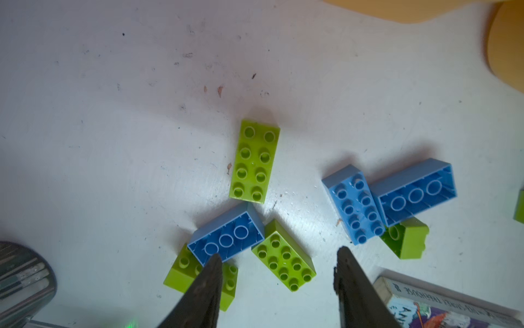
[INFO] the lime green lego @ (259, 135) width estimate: 31mm.
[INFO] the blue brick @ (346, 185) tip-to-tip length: 66mm.
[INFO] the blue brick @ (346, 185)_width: 30mm.
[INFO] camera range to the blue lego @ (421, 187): 161mm.
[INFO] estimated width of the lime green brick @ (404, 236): 36mm.
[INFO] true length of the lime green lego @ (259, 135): 62mm.
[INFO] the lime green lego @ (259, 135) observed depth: 147mm.
